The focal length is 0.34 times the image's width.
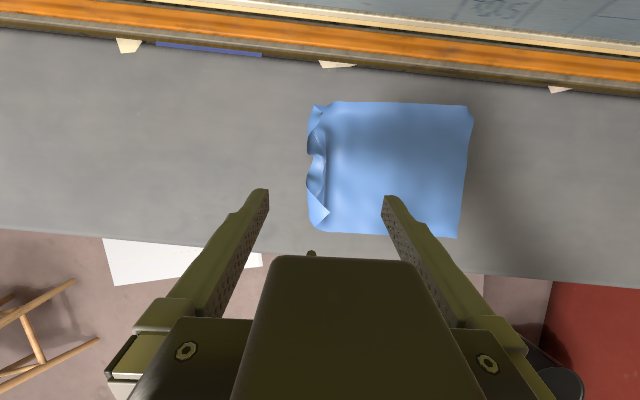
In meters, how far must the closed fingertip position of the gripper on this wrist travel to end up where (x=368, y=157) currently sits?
0.137

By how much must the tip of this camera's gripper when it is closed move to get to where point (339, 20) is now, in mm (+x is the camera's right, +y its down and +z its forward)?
(13, -162, 40)

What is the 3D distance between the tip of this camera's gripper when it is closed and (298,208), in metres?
0.125

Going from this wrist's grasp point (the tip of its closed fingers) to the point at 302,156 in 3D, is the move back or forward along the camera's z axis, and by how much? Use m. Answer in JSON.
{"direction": "forward", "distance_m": 0.114}

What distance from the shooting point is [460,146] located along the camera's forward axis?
28.1 cm

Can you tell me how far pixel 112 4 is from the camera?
0.245m

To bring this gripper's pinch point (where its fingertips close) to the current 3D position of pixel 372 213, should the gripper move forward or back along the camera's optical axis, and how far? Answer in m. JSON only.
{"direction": "forward", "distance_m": 0.121}

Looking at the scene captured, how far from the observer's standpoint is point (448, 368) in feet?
0.100

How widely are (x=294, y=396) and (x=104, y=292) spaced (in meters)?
1.523

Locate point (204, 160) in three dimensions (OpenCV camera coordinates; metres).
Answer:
(-0.139, -0.047, 0.282)

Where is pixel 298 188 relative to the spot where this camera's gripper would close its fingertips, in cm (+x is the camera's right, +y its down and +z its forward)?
(-3.0, -1.6, 11.8)

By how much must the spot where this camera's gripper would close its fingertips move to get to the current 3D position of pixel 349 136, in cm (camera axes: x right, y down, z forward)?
(3.0, -7.6, 10.7)

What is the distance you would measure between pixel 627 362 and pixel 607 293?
227mm

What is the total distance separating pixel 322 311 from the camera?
3.7 centimetres

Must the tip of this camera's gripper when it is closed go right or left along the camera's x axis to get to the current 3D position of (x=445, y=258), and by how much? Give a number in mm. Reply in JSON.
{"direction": "right", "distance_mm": 51}

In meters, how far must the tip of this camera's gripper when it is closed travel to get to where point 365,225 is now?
0.137

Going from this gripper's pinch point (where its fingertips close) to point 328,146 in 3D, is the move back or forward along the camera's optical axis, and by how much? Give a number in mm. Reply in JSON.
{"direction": "forward", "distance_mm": 103}

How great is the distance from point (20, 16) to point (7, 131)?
12.8 cm

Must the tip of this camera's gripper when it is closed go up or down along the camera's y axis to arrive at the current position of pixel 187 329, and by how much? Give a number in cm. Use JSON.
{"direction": "down", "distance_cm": 2.9}

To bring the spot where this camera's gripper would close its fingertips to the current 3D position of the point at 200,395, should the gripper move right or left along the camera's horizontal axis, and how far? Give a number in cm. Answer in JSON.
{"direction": "left", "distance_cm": 2.7}
